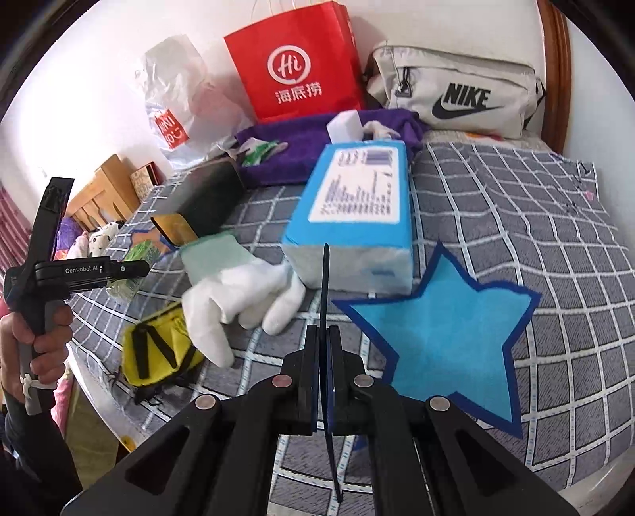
- Which way, right or left, should you tell someone standing in front of the camera and facing it to turn so the grey Nike bag located at [457, 92] is straight ahead?
- Left.
- With focus locked on the white block located at [345, 128], does the blue tissue pack sit in front of the focus or behind the focus?
- In front of the focus.
- Would taping a card over the left half of the image leave the grey Nike bag located at [457, 92] mostly uncovered?
- Yes.
